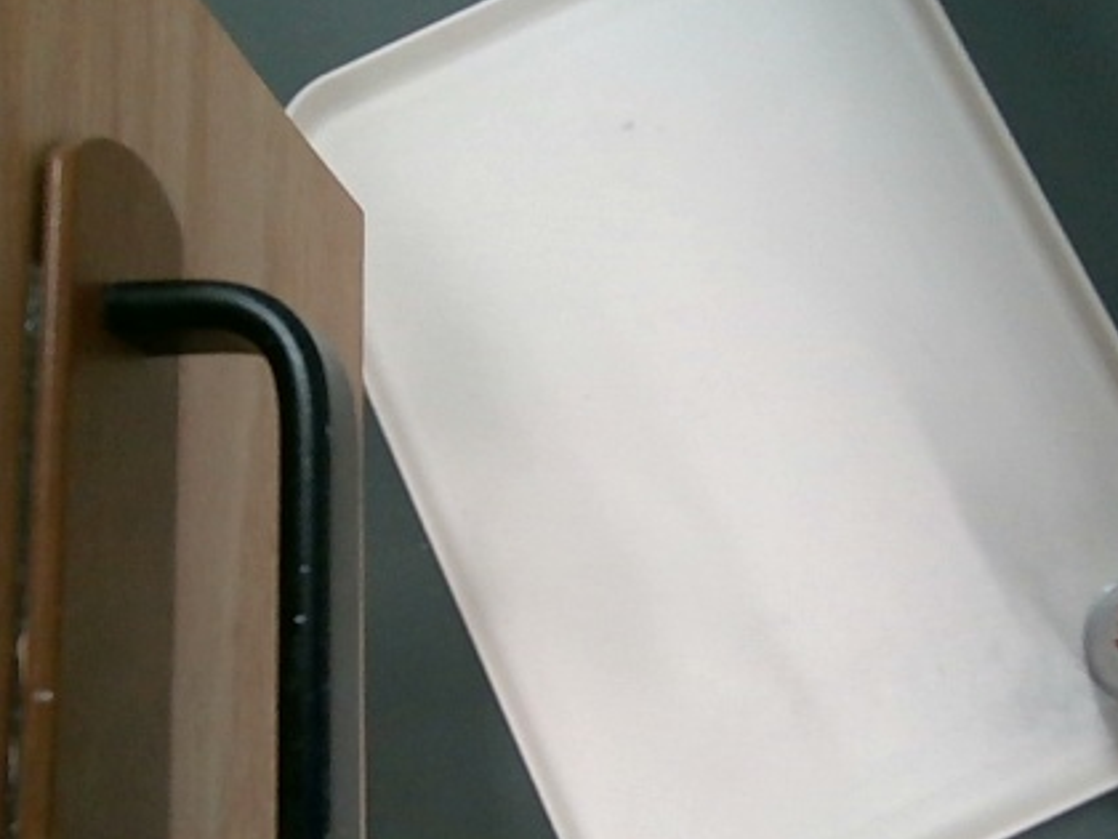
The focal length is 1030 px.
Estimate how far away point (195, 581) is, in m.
0.163
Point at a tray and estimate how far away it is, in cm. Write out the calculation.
Position in the image: (781, 443)
Endpoints: (444, 558), (1080, 266)
Apparent size = sqrt((1080 - 444)^2 + (558 - 266)^2) = 700 px
Physical size: about 27.3 cm
Depth = focal length * physical size / apparent size = 1030 * 27.3 / 700 = 40.2 cm
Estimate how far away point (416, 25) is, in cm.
42.8
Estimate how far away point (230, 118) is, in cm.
18.6
